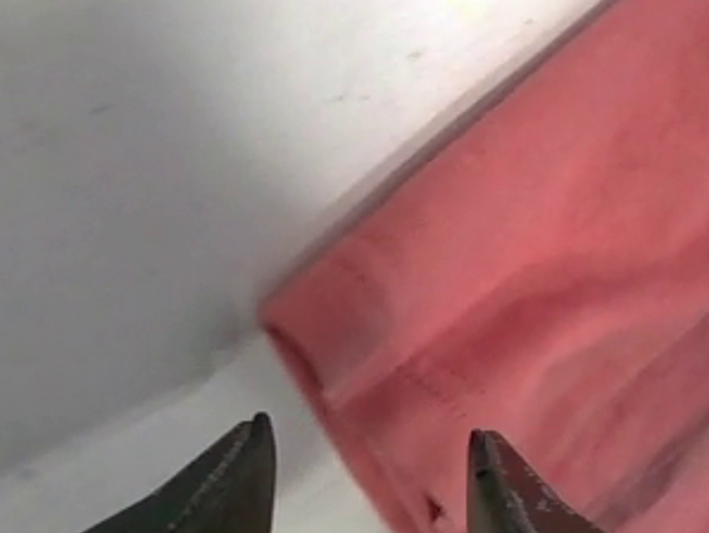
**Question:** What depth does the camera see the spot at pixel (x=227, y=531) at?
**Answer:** Approx. 4.3 inches

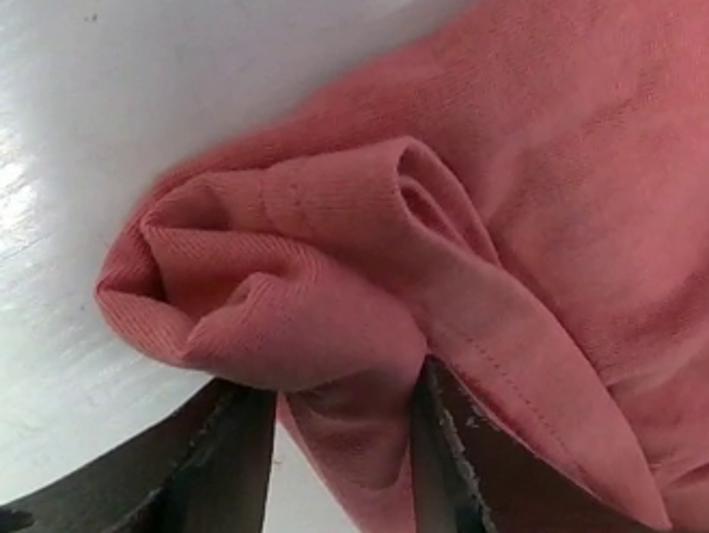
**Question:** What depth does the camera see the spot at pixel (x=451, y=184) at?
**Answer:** Approx. 5.1 inches

